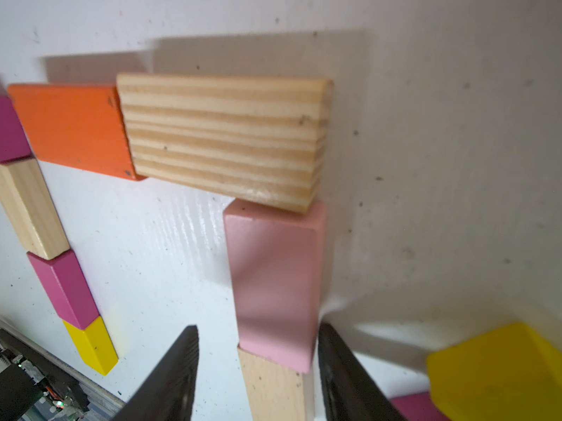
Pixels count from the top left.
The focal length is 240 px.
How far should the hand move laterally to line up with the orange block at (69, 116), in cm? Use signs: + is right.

-6.5

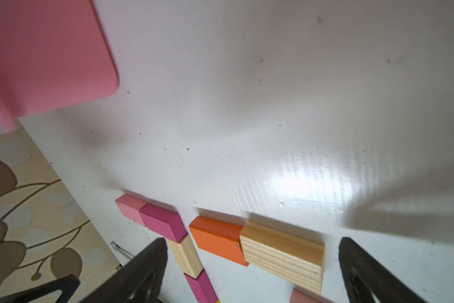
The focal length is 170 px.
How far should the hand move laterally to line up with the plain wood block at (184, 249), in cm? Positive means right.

-7.9

